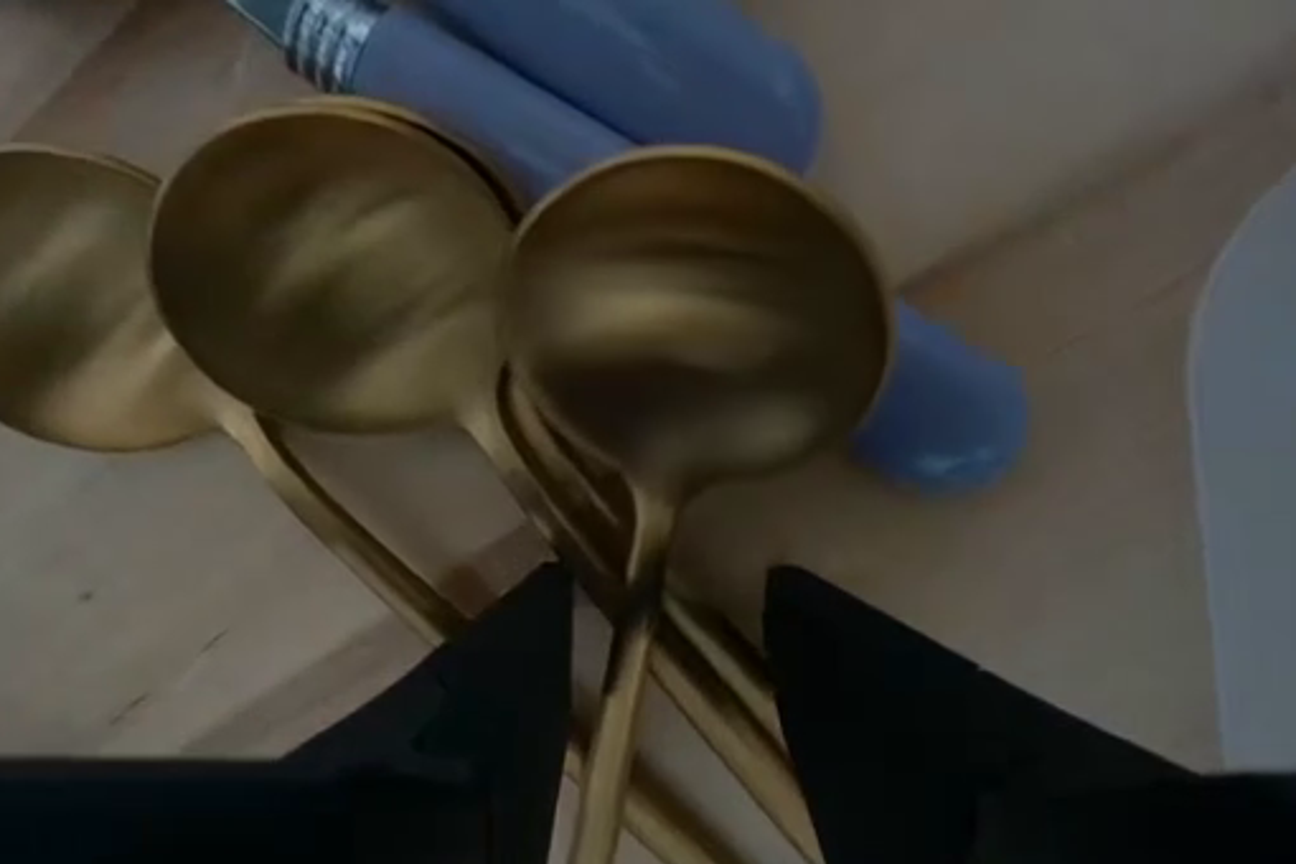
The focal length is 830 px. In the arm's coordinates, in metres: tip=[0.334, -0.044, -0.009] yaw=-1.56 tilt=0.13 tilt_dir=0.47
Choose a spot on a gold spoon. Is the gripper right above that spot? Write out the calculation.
Gold spoon: at (692, 321)
Going straight down, the gripper lands at: (680, 608)
Gap right in the picture ≈ 0.000 m
Gap up in the picture ≈ 0.038 m
Picture right, in the arm's axes = (cos(yaw), sin(yaw)) = (cos(-1.56), sin(-1.56)) = (0.011, -1.000)
Picture up, in the arm's axes = (-sin(yaw), cos(yaw)) = (1.000, 0.011)
Move = gap right · picture right + gap up · picture up = 0.000 · (0.011, -1.000) + 0.038 · (1.000, 0.011) = (0.038, 0.000) m
Target = tip + move = (0.334, -0.044) + (0.038, 0.000) = (0.372, -0.044) m
Distance to move = √(0.038² + 0.000²) = 0.038 m
Lined up (within 0.02 m)? 0.038 ≥ 0.02, so no
